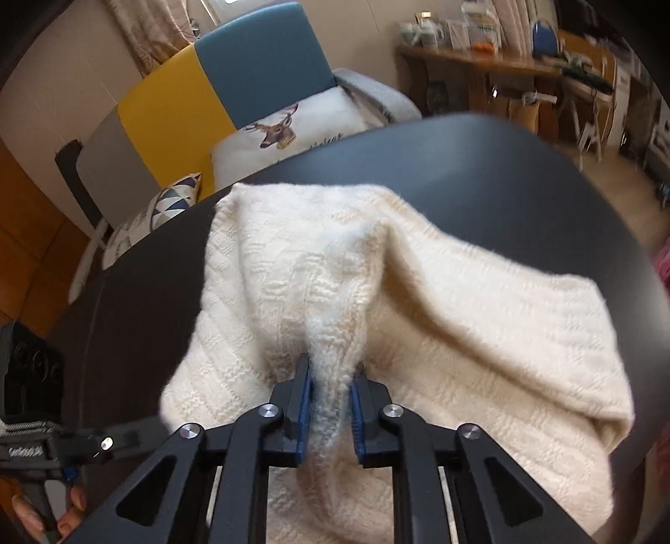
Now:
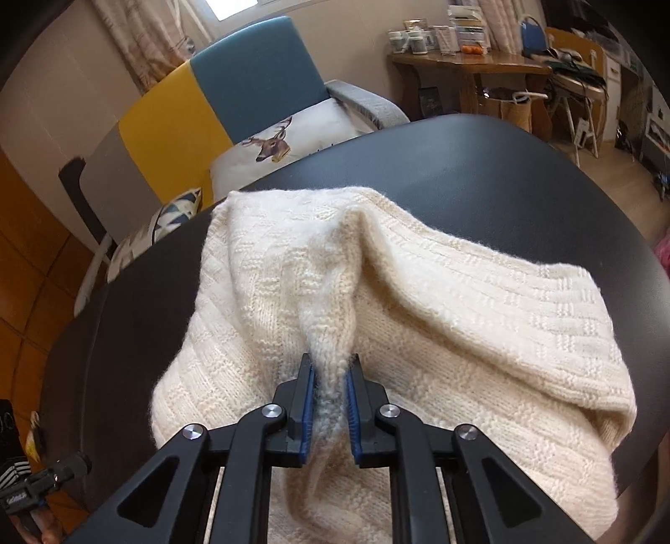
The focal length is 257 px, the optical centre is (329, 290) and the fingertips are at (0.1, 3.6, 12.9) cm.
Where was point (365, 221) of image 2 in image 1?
[394, 236]
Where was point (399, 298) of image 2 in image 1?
[433, 317]
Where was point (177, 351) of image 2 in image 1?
[185, 353]
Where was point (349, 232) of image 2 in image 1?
[374, 245]
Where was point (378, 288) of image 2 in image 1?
[408, 305]
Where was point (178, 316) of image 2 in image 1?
[182, 312]
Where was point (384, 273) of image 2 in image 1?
[417, 292]
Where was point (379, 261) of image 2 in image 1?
[411, 280]
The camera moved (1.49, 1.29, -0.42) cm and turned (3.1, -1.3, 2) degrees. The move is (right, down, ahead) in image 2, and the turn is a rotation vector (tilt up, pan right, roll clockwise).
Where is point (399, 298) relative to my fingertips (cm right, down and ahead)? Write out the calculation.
Match in image 1: (433, 317)
Lens distortion: too large to triangulate
Estimated depth ≈ 13.5 cm
Right of the camera = (x - centre x) * depth / focal length = (399 - 329) * 13.5 / 257 = 3.7 cm
Down from the camera = (y - centre y) * depth / focal length = (298 - 290) * 13.5 / 257 = 0.4 cm
Offset = (right, down, depth) - fingertips = (3.7, 0.4, 13.5) - (0.1, 3.6, 12.9) = (3.6, -3.2, 0.6) cm
Would the fingertips close on that exact spot? no
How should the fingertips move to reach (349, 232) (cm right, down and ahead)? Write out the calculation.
Match in image 1: (374, 245)
Lens distortion: small
Corrected for the turn = (374, 245) rotated by (-3.1, 1.3, -2) degrees = (378, 257)
Disparity in x = 378 - 349 = 29 px
Pixels from centre = 378 - 329 = 49 px
Depth = (focal length * move right - pixels from centre * move ahead) / disparity = (257 * 1.49 - 49 * (-0.42)) / 29 = (382.93 - (-20.58)) / 29 = 403.51 / 29 = 13.9 cm
Right of the camera = (x - centre x) * depth / focal length = (349 - 329) * 13.9 / 257 = 1.1 cm
Down from the camera = (y - centre y) * depth / focal length = (232 - 290) * 13.9 / 257 = -3.1 cm
Offset = (right, down, depth) - fingertips = (1.1, -3.1, 13.9) - (0.1, 3.6, 12.9) = (1.0, -6.7, 1.0) cm
Would the fingertips close on that exact spot? no
